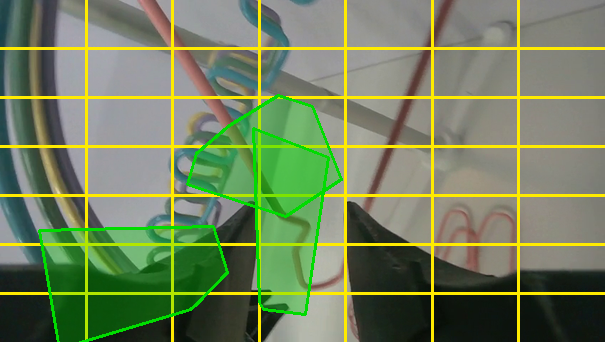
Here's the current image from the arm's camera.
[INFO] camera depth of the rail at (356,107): 13 in
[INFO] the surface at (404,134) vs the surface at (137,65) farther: the surface at (137,65)
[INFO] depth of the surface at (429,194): 19 in
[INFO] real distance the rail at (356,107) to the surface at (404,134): 4 in
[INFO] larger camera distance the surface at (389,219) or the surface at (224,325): the surface at (389,219)
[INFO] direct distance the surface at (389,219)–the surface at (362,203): 3 in
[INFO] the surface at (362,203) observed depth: 23 in
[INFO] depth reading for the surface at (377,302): 3 in
